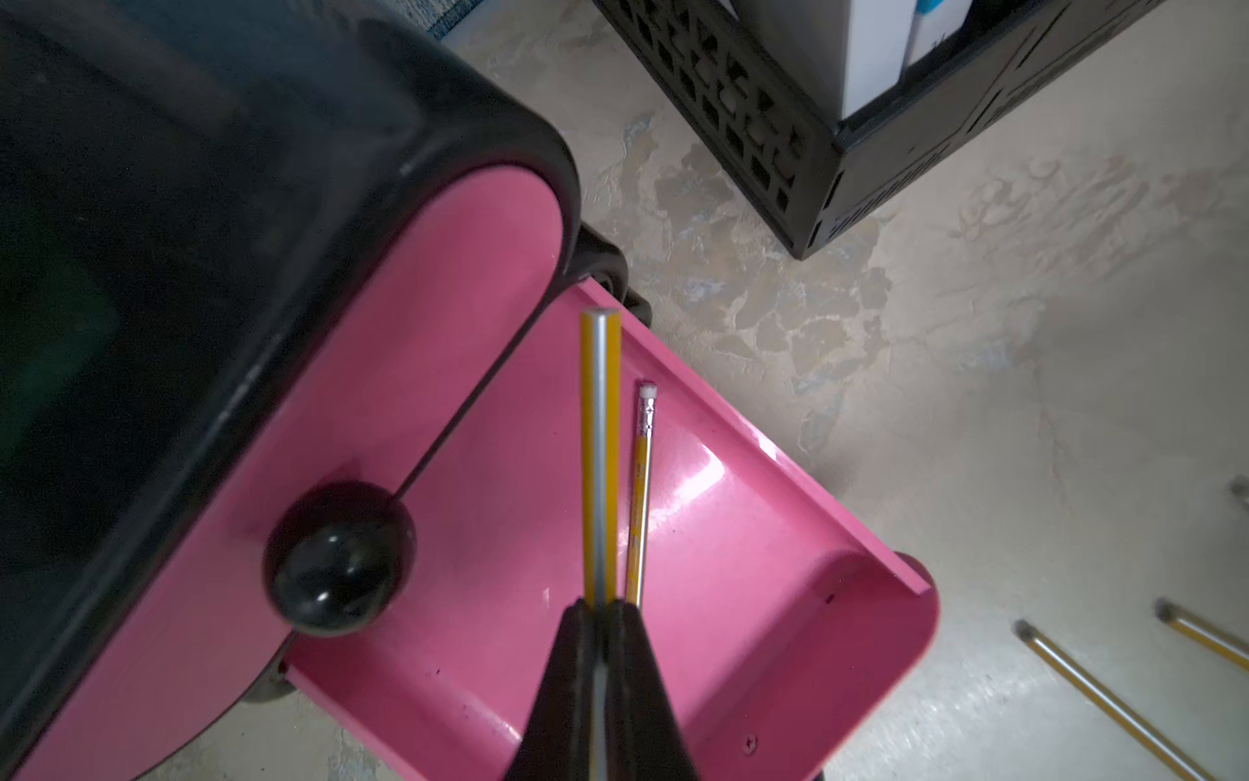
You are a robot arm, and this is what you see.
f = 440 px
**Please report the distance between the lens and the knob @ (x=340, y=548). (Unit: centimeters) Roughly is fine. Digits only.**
9

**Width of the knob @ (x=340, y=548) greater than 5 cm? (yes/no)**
no

